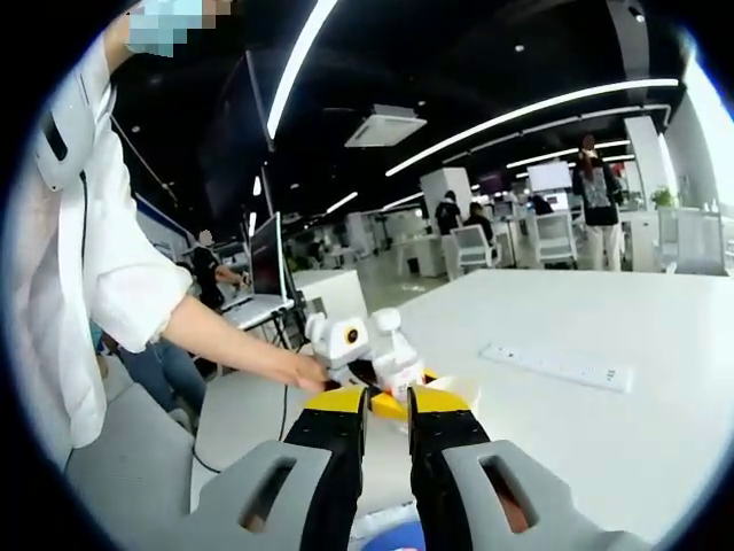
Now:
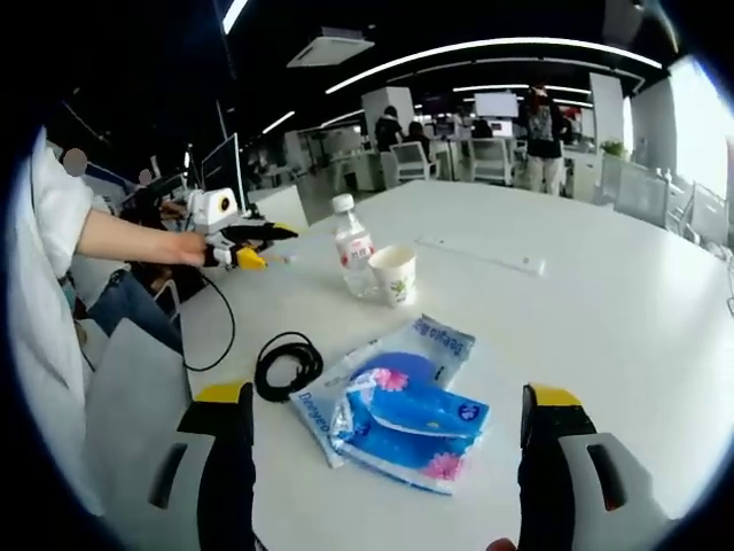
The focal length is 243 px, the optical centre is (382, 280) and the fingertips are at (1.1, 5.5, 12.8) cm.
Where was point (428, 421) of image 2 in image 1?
out of view
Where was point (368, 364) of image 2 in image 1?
[394, 531]
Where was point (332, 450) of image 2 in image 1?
out of view
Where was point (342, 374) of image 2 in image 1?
[358, 534]
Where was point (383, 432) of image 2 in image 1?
out of view
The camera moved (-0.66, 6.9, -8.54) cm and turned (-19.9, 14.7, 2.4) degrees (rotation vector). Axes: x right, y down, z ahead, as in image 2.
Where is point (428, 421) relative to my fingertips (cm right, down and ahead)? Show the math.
Match in image 1: out of view, so can't triangulate
Estimated depth ≈ 20.1 cm
Right of the camera ≈ 4.3 cm
Down from the camera ≈ 13.5 cm
From the fingertips = (right, down, depth) - fingertips = (4.3, 13.5, 20.1) - (1.1, 5.5, 12.8) = (3.2, 8.0, 7.3) cm
If I closed now, would that point be between the fingertips? no
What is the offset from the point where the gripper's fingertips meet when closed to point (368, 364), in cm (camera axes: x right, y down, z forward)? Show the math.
Match in image 1: (394, 531)
Lens distortion: too large to triangulate
Estimated depth ≈ 28.5 cm
Right of the camera ≈ -1.7 cm
Down from the camera ≈ 10.3 cm
From the fingertips = (right, down, depth) - fingertips = (-1.7, 10.3, 28.5) - (1.1, 5.5, 12.8) = (-2.8, 4.8, 15.7) cm
If I closed now, would that point be between the fingertips? no
